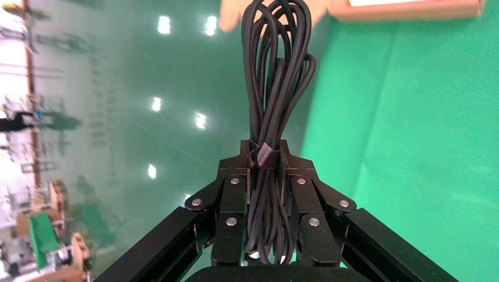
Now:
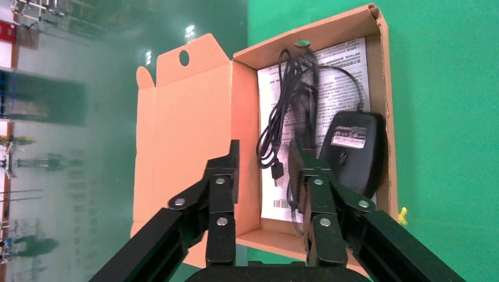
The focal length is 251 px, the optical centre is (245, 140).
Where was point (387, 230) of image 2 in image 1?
on the gripper
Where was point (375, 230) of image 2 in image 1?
on the gripper
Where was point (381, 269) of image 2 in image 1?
on the gripper
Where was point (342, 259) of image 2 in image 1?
on the gripper
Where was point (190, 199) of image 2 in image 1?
on the gripper
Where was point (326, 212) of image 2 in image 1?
on the gripper
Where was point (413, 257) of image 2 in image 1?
on the gripper
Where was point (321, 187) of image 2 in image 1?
on the gripper
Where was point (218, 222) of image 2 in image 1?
on the gripper
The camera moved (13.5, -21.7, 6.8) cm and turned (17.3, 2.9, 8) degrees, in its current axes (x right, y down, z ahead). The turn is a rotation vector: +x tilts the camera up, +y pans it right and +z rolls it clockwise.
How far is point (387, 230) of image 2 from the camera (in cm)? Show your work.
Same point in image 1: it moves with the camera, so can't triangulate
Estimated depth ≈ 9.2 cm
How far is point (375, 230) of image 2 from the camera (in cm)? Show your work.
Same point in image 1: it moves with the camera, so can't triangulate
Estimated depth ≈ 9.4 cm
